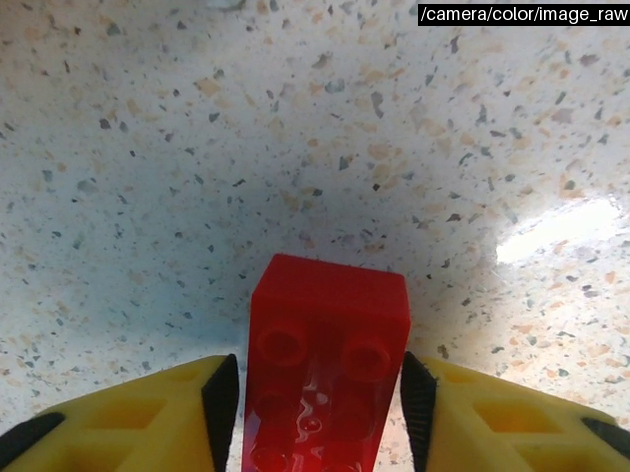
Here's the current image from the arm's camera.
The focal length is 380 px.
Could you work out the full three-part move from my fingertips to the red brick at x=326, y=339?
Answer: Estimate: 1 mm to the right, 19 mm up and 9 mm back.
